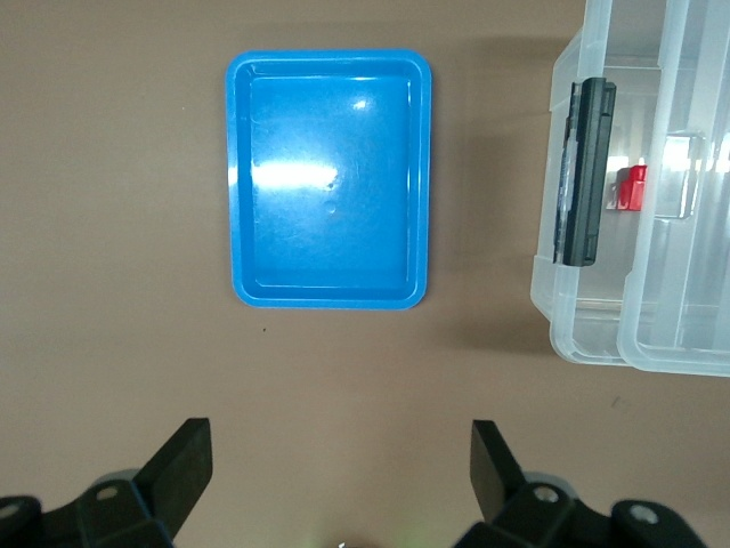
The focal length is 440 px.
- Tell me how far into the scene point (472,247) sits, measured from the camera.
[A] 61.3cm
[B] 127.3cm
- [A]
- which of point (256,510) and point (389,118) does the camera see from farther away
[A] point (256,510)
[B] point (389,118)
- [A]
- is point (528,59) closer than 24cm to the camera
[A] No
[B] Yes
- [A]
- Depth of point (181,445) from the viewer?
[A] 13.0cm
[B] 7.3cm
- [A]
- Depth estimate for point (152,209), please.
[A] 62.1cm
[B] 40.7cm
- [A]
- Along the viewing direction, how far away is point (3,190)?
[A] 43.1cm
[B] 62.5cm
- [B]
- Distance, point (256,510) to point (472,247)?
[A] 17.3cm
[B] 9.9cm
[C] 52.5cm
[D] 30.1cm
- [C]
